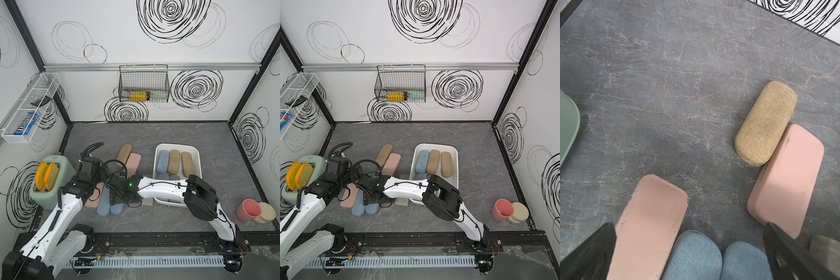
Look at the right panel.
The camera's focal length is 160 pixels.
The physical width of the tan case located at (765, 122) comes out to 6 cm.
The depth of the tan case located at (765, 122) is 26 cm.
